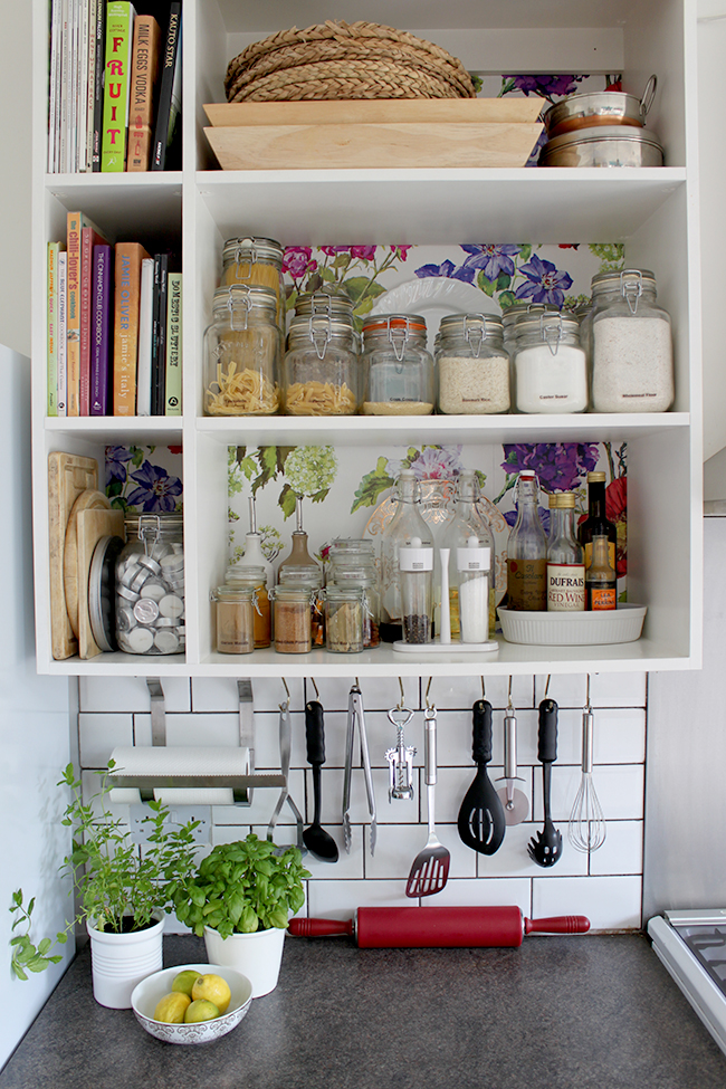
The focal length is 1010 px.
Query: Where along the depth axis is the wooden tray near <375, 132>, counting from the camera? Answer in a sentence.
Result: I'd say 132 centimetres.
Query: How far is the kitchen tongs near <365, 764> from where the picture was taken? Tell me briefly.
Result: 155 centimetres or so.
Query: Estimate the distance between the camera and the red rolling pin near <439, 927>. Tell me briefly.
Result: Around 154 centimetres.
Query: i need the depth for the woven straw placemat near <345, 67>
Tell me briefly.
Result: Depth: 131 centimetres.
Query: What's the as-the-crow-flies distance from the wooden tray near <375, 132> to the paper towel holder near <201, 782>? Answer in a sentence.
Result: My estimate is 97 centimetres.
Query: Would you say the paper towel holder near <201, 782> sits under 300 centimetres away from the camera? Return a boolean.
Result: True
